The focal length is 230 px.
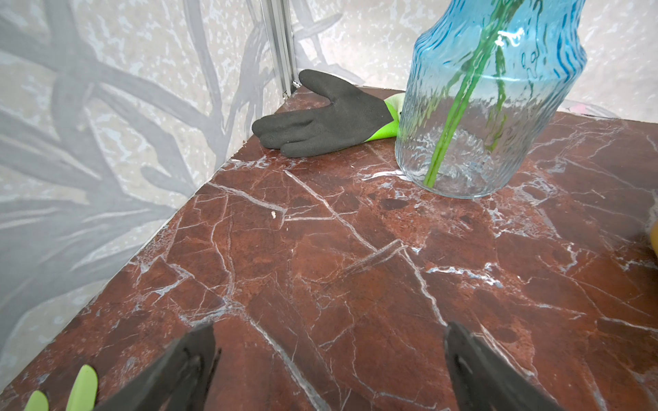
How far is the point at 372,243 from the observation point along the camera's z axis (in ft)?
0.684

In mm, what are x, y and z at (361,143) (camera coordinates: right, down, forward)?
(42, -71, 288)

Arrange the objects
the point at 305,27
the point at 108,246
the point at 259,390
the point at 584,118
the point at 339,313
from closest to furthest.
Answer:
1. the point at 259,390
2. the point at 339,313
3. the point at 108,246
4. the point at 584,118
5. the point at 305,27

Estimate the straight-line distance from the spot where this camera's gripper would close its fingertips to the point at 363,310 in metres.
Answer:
0.085

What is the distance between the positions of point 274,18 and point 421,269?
0.429 metres

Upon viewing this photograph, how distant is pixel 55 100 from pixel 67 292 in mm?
164

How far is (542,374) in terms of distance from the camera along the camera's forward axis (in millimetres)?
143

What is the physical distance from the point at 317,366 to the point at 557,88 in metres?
0.246

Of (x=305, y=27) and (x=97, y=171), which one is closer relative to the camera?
(x=97, y=171)

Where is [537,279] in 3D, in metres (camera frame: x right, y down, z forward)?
(0.164, 0.055, 0.180)

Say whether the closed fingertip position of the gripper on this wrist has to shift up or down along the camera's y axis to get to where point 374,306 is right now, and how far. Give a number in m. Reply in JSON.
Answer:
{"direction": "down", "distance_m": 0.021}

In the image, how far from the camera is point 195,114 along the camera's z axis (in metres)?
0.304

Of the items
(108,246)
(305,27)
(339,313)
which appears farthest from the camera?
(305,27)

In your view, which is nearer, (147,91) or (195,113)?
(147,91)

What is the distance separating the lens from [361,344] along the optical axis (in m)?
0.159

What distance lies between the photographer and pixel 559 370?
5.67 inches

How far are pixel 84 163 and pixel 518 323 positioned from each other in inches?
14.96

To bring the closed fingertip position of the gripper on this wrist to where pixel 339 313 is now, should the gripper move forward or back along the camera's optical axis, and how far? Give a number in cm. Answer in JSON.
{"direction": "forward", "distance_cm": 7.7}

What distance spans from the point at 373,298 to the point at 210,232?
162mm

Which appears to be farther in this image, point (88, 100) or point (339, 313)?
point (88, 100)

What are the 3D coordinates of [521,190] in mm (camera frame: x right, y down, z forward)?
(200, -13, 237)

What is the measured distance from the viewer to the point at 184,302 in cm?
18.3

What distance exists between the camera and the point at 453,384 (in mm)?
87

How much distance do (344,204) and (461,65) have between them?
0.470 feet

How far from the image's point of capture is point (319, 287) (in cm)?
18.5

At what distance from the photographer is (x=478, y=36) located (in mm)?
163

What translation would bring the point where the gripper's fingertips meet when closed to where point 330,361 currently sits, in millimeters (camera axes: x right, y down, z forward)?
(2, 48, 58)
